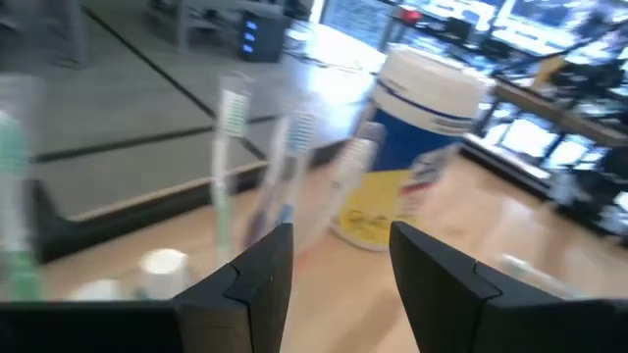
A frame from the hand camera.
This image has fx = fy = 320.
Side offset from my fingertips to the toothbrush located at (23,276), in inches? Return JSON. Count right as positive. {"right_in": -5.9}
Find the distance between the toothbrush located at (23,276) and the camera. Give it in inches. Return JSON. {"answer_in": 5.9}
